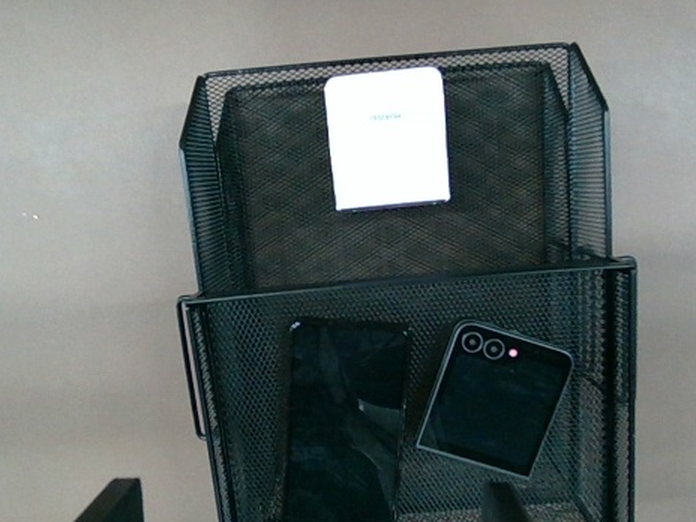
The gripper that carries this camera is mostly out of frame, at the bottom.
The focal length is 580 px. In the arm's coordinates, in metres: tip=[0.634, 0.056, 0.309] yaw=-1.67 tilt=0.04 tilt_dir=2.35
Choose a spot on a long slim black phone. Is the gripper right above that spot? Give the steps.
Long slim black phone: at (347, 365)
Where the gripper would land: (342, 342)
Error right in the image ≈ 0.002 m
Error up in the image ≈ -0.013 m
Image right, in the arm's axes = (cos(yaw), sin(yaw)) = (cos(-1.67), sin(-1.67)) = (-0.099, -0.995)
Image up, in the arm's axes = (-sin(yaw), cos(yaw)) = (0.995, -0.099)
Move = error right × image right + error up × image up = 0.002 × (-0.099, -0.995) + (-0.013) × (0.995, -0.099) = (-0.013, -0.001) m
Target = tip + move = (0.634, 0.056) + (-0.013, -0.001) = (0.621, 0.055) m
Length of the move = √((-0.013)² + (-0.001)²) = 0.013 m
Lined up (within 0.02 m)? 0.013 < 0.02, so yes
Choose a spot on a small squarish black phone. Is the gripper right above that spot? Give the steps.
Small squarish black phone: at (500, 381)
Where the gripper would land: (342, 342)
Error right in the image ≈ 0.091 m
Error up in the image ≈ -0.021 m
Image right, in the arm's axes = (cos(yaw), sin(yaw)) = (cos(-1.67), sin(-1.67)) = (-0.099, -0.995)
Image up, in the arm's axes = (-sin(yaw), cos(yaw)) = (0.995, -0.099)
Move = error right × image right + error up × image up = 0.091 × (-0.099, -0.995) + (-0.021) × (0.995, -0.099) = (-0.030, -0.088) m
Target = tip + move = (0.634, 0.056) + (-0.030, -0.088) = (0.604, -0.032) m
Length of the move = √((-0.030)² + (-0.088)²) = 0.093 m
Lined up (within 0.02 m)? 0.093 ≥ 0.02, so no
